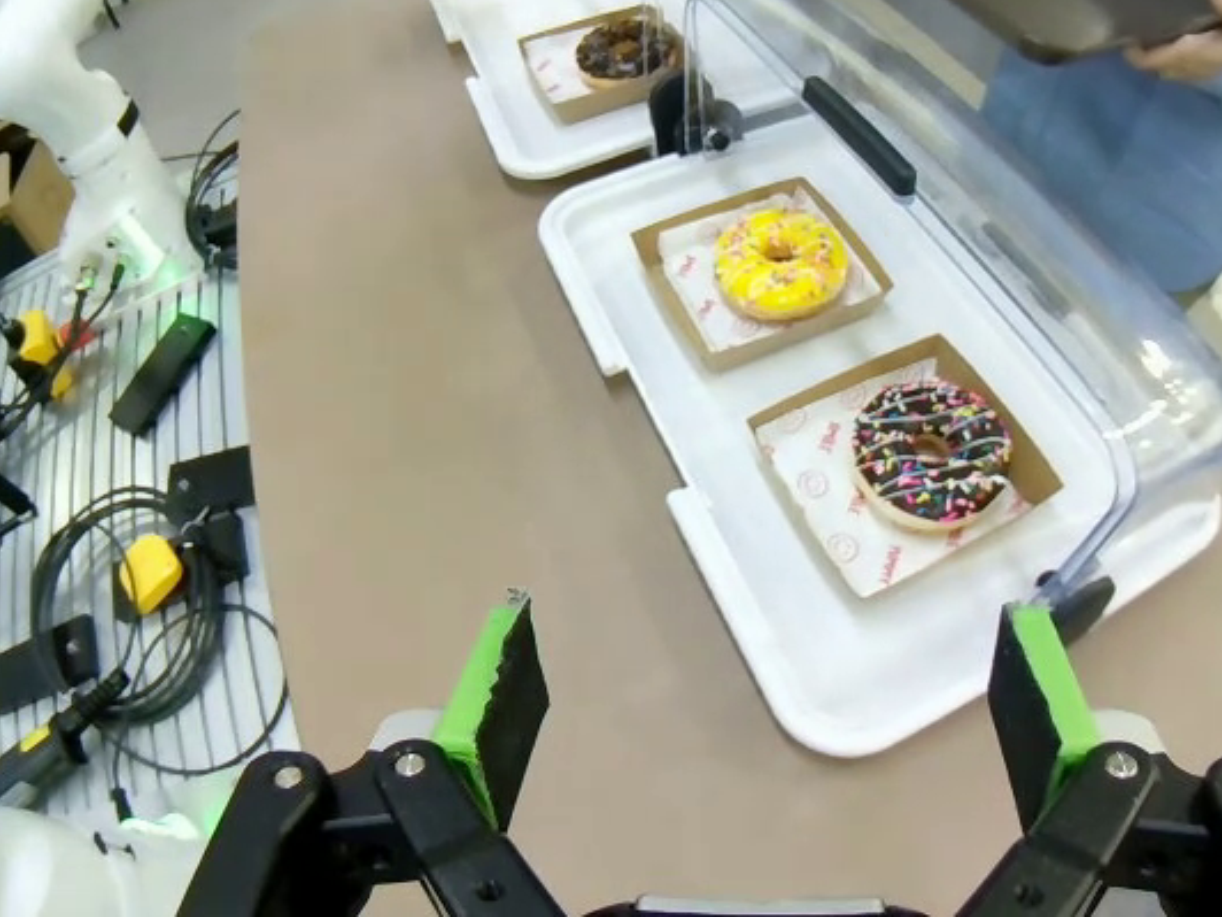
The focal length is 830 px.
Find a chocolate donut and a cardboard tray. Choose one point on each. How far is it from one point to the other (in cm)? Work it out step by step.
Chocolate donut: pixel (931, 444), depth: about 45.9 cm
Cardboard tray: pixel (782, 336), depth: about 53.5 cm
Gap in the image plane: about 10.3 cm
Depth gap = 53.5 - 45.9 = 7.6 cm
Distance = sqrt(gap in the image plane^2 + depth gap^2) = sqrt(10.3^2 + 7.6^2) = 12.8 cm
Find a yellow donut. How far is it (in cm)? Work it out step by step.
Location: (782, 260)
Opposite edges: (715, 265), (846, 265)
Size in the image = 846 - 715 = 131 px
True size: about 9.0 cm
Distance = focal length * true size / size in the image = 830 * 9.0 / 131 = 57.0 cm
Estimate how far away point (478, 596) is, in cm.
46.1
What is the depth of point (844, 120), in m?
0.385
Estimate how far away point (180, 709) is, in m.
0.552
